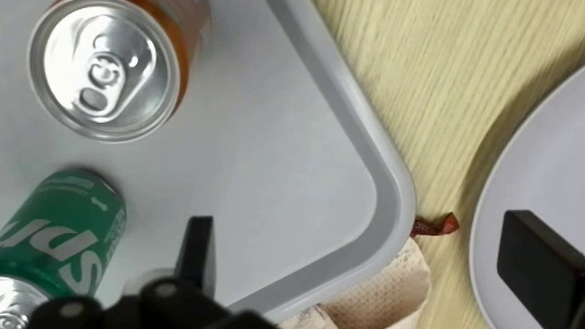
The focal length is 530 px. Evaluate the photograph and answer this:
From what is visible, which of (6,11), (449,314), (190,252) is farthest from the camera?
(449,314)

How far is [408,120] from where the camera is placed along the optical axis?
31.3 centimetres

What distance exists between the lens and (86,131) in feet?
0.63

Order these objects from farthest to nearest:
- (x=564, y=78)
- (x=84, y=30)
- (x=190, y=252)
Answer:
(x=564, y=78) → (x=84, y=30) → (x=190, y=252)

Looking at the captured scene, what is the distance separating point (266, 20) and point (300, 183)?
99mm

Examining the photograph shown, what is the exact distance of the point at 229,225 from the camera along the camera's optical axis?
332 mm

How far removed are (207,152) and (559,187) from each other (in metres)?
0.21

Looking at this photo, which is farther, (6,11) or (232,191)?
(232,191)

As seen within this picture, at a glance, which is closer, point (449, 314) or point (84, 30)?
point (84, 30)

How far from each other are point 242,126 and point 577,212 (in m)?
0.21

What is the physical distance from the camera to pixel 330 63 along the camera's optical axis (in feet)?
0.91

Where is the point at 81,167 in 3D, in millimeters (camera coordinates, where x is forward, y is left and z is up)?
(310, 127, -2)

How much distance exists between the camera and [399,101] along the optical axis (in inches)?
12.13

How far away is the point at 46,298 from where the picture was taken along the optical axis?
0.22 m

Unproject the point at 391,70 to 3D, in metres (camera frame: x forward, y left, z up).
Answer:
(0.300, -0.055, 0.052)

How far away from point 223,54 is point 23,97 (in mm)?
115

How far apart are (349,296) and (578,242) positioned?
148mm

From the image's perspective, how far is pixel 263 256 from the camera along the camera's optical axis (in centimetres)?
34.3

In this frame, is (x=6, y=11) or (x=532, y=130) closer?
(x=6, y=11)

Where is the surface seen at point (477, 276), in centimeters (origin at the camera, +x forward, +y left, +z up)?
(34.3, -11.6, -7.1)

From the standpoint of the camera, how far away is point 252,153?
313mm

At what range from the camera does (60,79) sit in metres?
0.18

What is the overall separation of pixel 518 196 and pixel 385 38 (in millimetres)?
130
